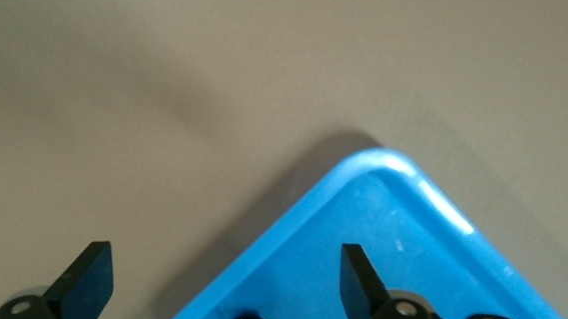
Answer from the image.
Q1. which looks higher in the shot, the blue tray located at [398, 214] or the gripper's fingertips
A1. the blue tray located at [398, 214]

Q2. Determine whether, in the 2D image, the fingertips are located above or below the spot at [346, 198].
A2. below

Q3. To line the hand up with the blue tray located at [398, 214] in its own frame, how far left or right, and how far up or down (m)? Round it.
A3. right by 0.12 and down by 0.02

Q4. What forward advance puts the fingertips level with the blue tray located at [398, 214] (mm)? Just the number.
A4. 122

